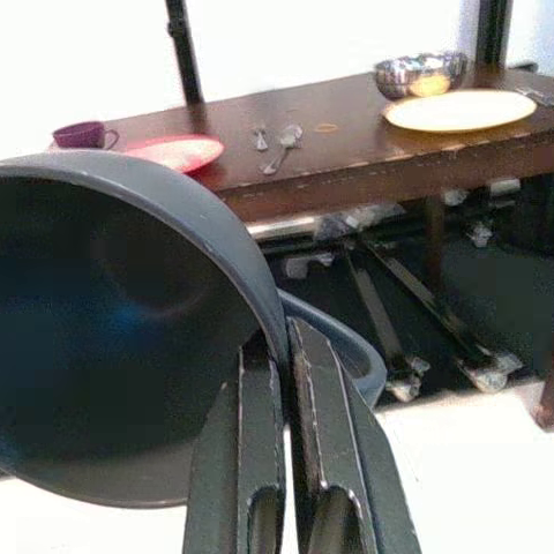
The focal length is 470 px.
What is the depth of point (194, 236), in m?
0.076
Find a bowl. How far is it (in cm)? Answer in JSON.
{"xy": [424, 74], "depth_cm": 76.4}
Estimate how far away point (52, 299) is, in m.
0.135
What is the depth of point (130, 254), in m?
0.141
